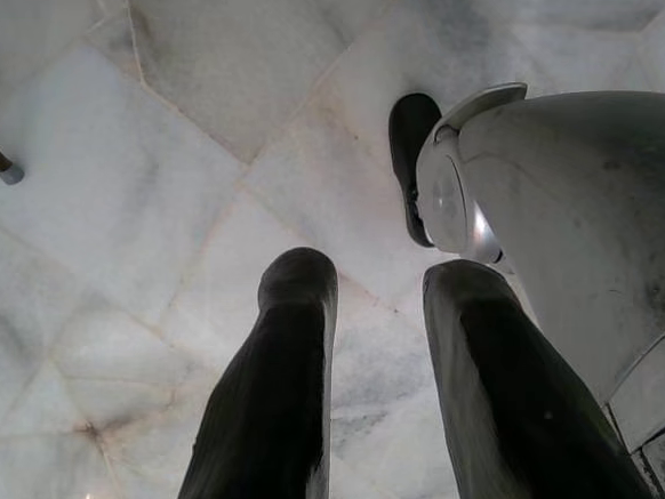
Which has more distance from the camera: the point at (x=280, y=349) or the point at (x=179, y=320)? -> the point at (x=179, y=320)
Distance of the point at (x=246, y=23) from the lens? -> 55.7 cm
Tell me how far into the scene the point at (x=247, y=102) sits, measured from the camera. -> 58.1 cm
